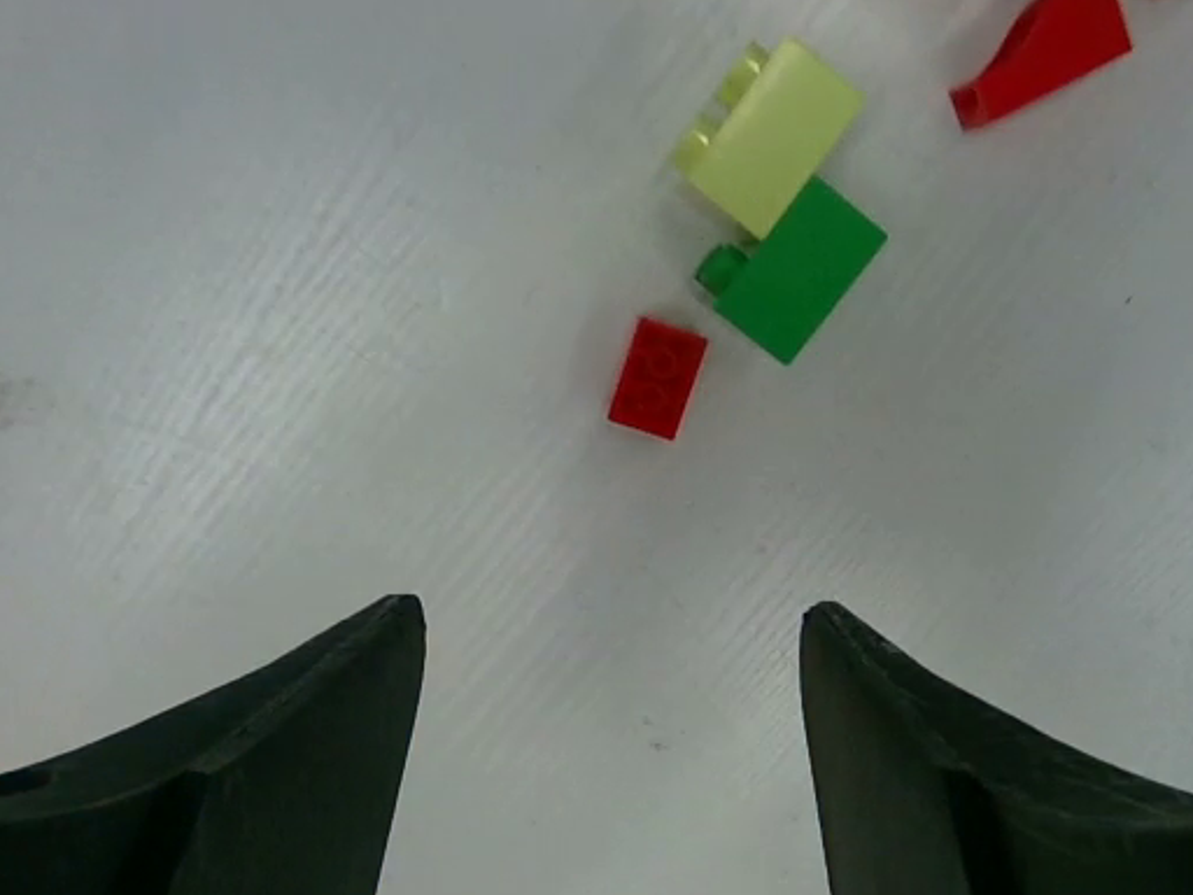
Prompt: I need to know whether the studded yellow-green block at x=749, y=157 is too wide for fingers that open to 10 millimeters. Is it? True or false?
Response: true

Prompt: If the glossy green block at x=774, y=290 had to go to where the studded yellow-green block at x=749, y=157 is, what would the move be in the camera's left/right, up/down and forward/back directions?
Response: left by 6 millimeters, up by 23 millimeters and back by 7 millimeters

